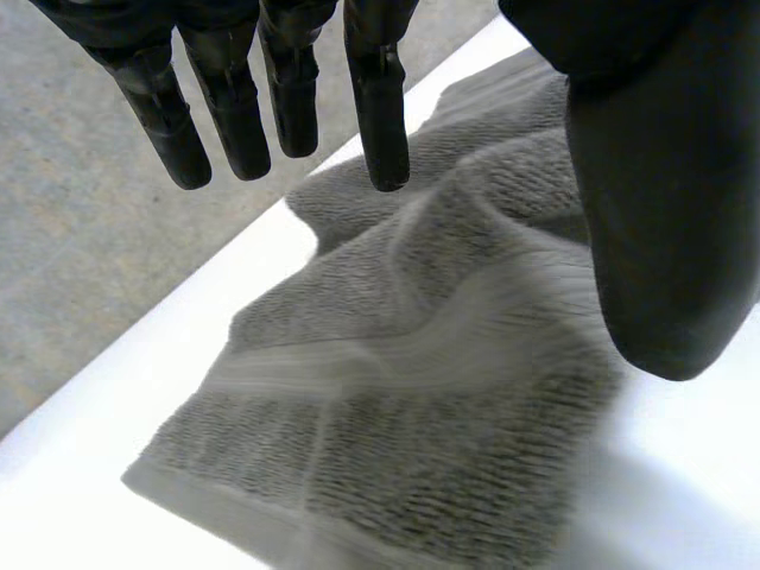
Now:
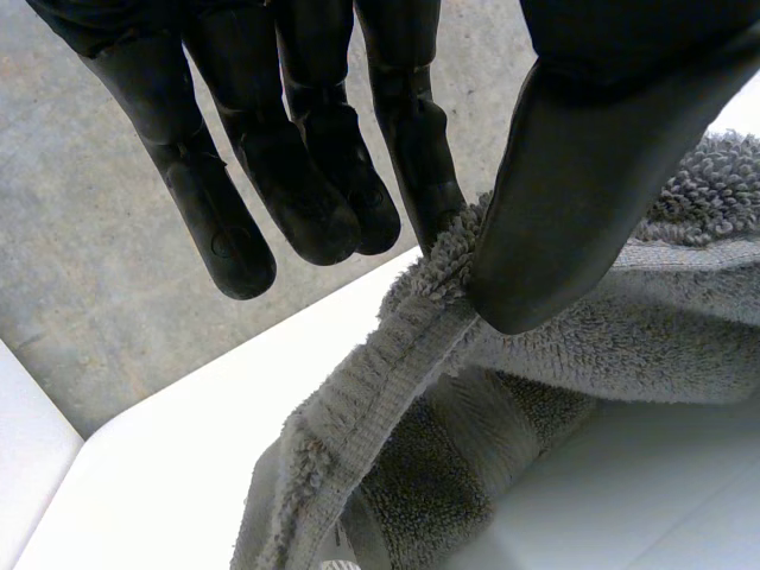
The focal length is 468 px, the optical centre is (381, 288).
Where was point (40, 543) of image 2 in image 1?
out of view
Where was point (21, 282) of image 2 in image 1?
out of view
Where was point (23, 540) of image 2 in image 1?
out of view
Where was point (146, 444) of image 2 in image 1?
[44, 451]
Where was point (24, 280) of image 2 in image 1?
out of view
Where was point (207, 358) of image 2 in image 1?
[100, 345]
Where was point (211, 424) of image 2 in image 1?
[111, 411]
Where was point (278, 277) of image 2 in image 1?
[157, 243]
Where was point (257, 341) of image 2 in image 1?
[151, 315]
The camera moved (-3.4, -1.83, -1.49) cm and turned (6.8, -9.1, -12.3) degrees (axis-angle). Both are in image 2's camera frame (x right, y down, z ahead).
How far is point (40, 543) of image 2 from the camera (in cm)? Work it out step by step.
Match in image 1: out of view, so can't triangulate
Estimated depth ≈ 39.3 cm
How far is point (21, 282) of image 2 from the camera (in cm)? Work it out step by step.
Match in image 1: out of view, so can't triangulate
Estimated depth ≈ 55.1 cm
